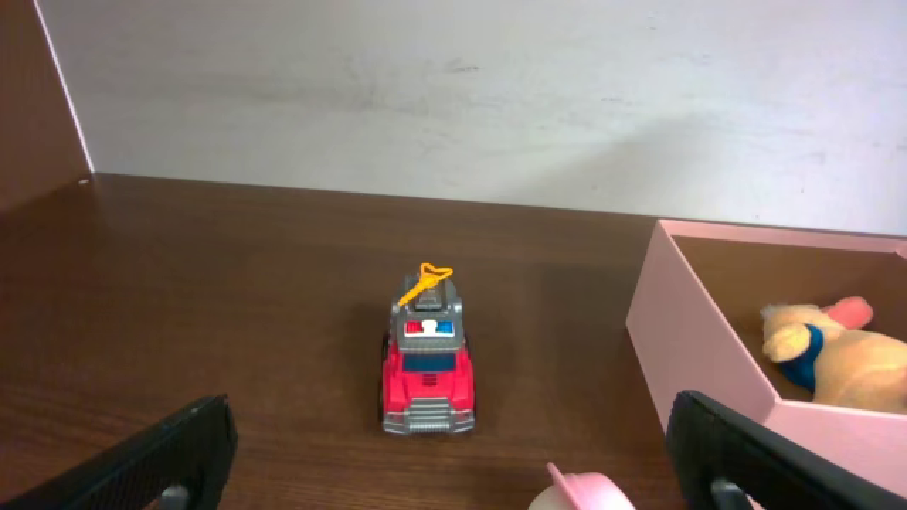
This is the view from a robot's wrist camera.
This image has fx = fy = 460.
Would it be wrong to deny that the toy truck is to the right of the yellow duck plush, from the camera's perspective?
no
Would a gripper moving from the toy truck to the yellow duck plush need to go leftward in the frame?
no
